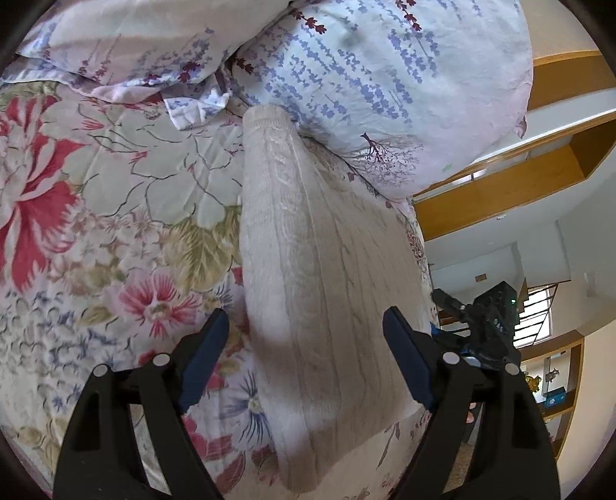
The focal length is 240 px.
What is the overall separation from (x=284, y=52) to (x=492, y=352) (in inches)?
15.09

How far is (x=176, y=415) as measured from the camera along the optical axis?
4.7cm

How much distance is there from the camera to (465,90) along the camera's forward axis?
0.177 meters

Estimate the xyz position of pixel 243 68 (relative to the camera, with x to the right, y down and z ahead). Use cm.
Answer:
(-5.3, -15.4, 15.0)

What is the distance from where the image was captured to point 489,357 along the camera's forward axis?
0.204 meters

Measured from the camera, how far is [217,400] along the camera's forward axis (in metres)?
0.098

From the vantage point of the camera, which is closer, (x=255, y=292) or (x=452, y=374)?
(x=452, y=374)

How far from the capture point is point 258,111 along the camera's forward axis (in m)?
0.153

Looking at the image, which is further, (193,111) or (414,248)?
(414,248)

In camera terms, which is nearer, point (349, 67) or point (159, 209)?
point (159, 209)

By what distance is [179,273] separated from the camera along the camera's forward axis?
4.22 inches

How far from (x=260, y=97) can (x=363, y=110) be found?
0.103 metres

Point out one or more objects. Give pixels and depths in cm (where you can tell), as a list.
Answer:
- floral bedspread [114,215]: 8.5 cm
- cream knitted garment [308,277]

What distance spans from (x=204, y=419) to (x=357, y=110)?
0.892 feet

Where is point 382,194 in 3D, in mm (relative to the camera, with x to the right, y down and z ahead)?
(132, -98, 387)

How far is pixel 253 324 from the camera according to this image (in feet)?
0.369

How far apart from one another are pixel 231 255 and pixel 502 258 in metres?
3.493

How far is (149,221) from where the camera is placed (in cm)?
10.0
